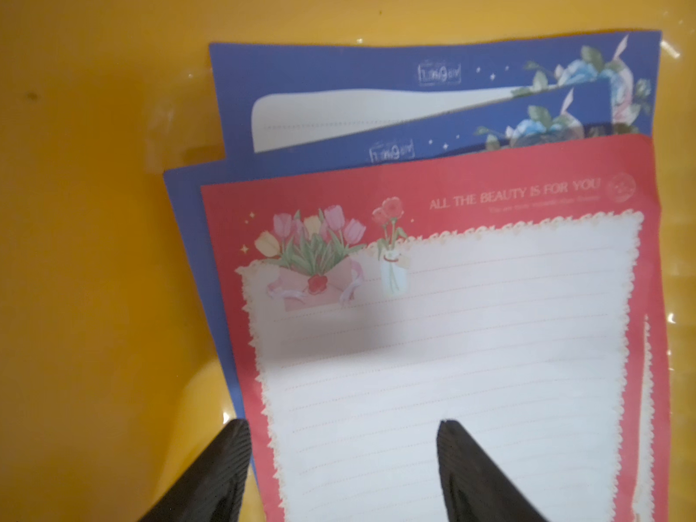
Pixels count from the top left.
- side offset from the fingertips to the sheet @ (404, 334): 2.6 cm right
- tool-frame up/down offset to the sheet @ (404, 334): 1.0 cm up
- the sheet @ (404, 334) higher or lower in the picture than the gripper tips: higher
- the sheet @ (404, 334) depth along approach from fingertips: 3.4 cm
